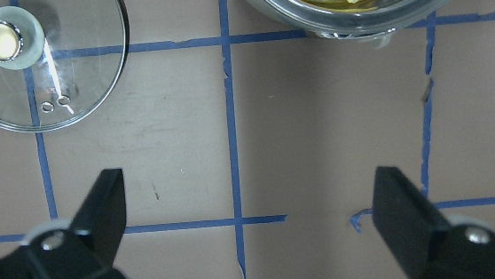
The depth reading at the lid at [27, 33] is 442 millimetres.
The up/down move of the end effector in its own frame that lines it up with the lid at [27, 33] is 27 millimetres up.
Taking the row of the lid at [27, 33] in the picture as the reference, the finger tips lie below it.
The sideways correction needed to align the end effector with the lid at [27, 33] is 222 millimetres left.
